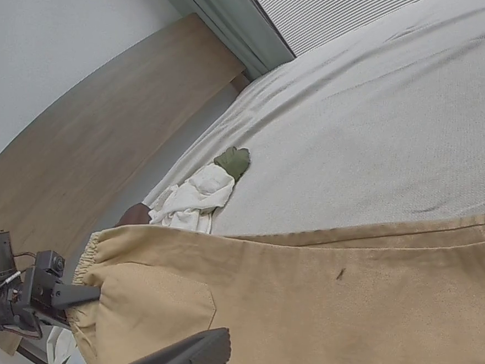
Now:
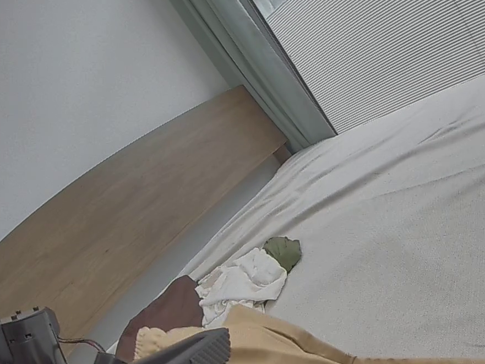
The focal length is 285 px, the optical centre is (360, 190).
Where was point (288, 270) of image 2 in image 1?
[236, 178]
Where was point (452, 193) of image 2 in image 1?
[401, 82]
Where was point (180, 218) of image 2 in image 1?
[136, 153]
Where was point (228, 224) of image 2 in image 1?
[186, 154]
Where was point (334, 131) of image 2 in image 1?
[293, 55]
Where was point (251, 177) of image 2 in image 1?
[208, 107]
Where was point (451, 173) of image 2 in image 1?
[402, 66]
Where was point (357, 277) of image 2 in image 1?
[300, 169]
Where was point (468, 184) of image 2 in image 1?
[418, 72]
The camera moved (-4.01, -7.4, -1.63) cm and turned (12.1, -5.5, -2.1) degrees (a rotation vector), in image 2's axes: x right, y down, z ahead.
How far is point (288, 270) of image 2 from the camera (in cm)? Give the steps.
Same point in image 1: (236, 178)
Lens distortion: too large to triangulate
Estimated depth ≈ 52.2 cm
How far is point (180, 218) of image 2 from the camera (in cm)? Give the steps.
Same point in image 1: (136, 153)
Lens distortion: too large to triangulate
Estimated depth ≈ 96.5 cm
